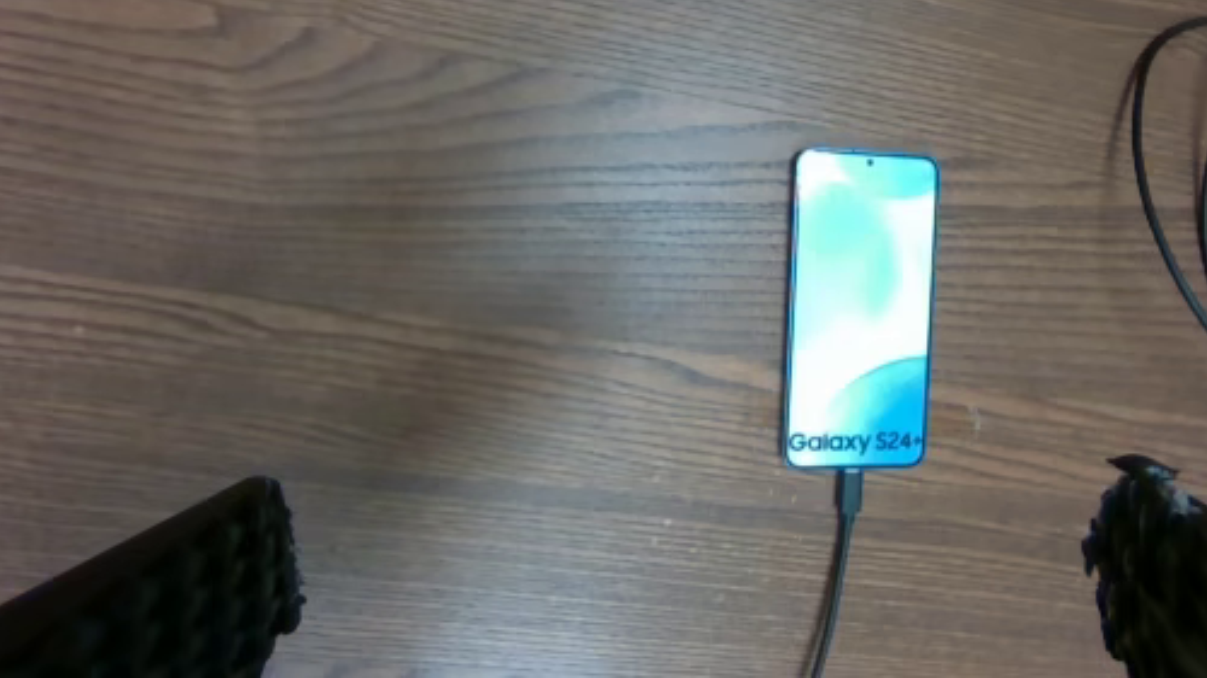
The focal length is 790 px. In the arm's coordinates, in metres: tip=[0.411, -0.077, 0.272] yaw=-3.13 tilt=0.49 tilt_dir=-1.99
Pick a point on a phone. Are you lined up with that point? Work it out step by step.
Phone: pixel (867, 194)
Where the gripper would land: (541, 309)
Offset right in the picture ≈ 0.158 m
Offset up in the picture ≈ 0.055 m
Picture right, in the arm's axes = (cos(yaw), sin(yaw)) = (cos(-3.13), sin(-3.13)) = (-1.000, -0.012)
Picture up, in the arm's axes = (-sin(yaw), cos(yaw)) = (0.012, -1.000)
Move = offset right × picture right + offset up × picture up = 0.158 × (-1.000, -0.012) + 0.055 × (0.012, -1.000) = (-0.157, -0.057) m
Goal = tip + move = (0.411, -0.077) + (-0.157, -0.057) = (0.254, -0.134) m
Distance to move = √((-0.157)² + (-0.057)²) = 0.167 m
Lined up (within 0.02 m)? 0.167 ≥ 0.02, so no
